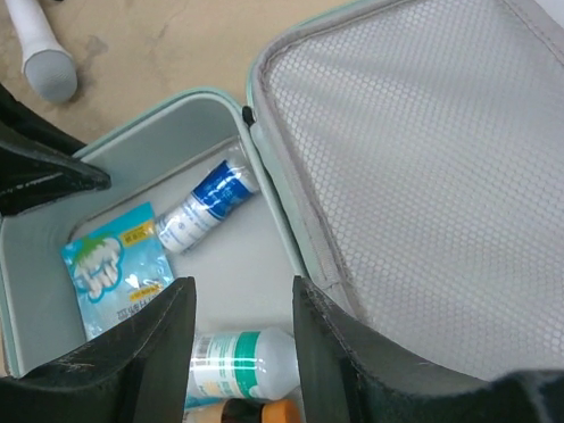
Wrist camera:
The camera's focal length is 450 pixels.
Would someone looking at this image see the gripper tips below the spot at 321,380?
No.

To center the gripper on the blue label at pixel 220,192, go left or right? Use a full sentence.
With the gripper as reference, the blue label at pixel 220,192 sits to the left.

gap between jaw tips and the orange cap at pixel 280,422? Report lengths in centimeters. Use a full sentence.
The orange cap at pixel 280,422 is located 16.3cm from the end effector's fingertips.

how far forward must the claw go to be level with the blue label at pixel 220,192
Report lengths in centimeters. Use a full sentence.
The forward distance from the fingertips along the approach axis to the blue label at pixel 220,192 is 14.7cm.

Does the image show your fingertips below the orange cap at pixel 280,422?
No.

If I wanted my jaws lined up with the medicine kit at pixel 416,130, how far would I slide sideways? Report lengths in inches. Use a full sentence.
The lateral shift required before the jaws line up with the medicine kit at pixel 416,130 is 3.6in right.

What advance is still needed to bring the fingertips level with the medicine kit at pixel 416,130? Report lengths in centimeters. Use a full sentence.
The along-axis distance from the fingertips to the medicine kit at pixel 416,130 works out to 11.0cm.

